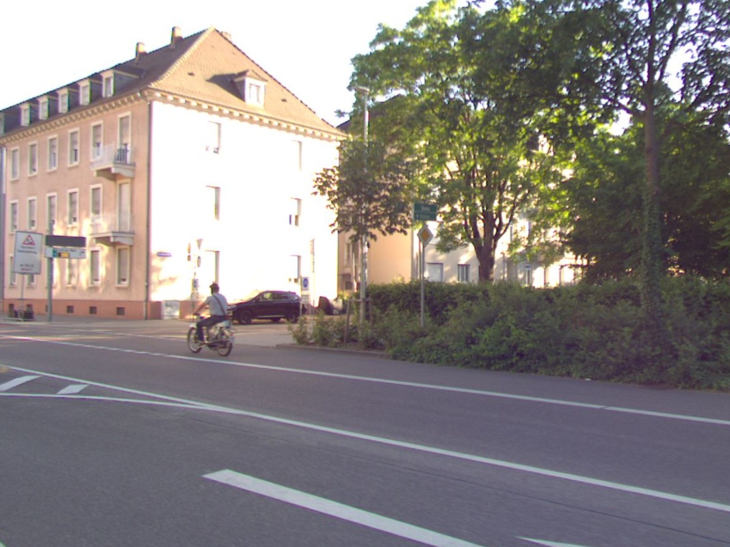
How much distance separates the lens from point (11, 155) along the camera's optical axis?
4872 cm

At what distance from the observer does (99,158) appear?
3741 cm

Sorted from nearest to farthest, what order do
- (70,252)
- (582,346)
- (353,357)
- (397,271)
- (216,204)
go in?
1. (582,346)
2. (353,357)
3. (216,204)
4. (70,252)
5. (397,271)

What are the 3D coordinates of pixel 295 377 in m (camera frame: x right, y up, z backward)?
(-1.16, -1.76, -12.16)

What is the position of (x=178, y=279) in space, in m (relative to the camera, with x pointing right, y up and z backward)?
(-9.39, -0.30, -36.76)

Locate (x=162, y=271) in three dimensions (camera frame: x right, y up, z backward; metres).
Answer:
(-10.01, 0.10, -36.17)

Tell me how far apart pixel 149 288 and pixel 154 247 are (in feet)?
6.51

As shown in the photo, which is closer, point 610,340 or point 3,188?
point 610,340

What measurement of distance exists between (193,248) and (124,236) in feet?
10.9

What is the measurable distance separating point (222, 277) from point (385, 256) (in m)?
14.1

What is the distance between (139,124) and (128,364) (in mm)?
24860

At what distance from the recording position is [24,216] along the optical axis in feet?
153

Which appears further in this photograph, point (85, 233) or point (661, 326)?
point (85, 233)

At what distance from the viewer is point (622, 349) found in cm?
1157

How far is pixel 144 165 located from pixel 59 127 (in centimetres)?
966

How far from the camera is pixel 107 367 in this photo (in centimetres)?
1436

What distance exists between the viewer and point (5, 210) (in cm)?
4896

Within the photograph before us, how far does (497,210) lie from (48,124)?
29.9m

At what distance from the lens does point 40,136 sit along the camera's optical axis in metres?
45.3

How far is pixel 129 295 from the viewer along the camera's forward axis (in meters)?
37.1

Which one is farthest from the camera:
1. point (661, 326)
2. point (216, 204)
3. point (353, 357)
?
point (216, 204)

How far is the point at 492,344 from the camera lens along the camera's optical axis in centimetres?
1384

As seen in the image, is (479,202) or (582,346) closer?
(582,346)
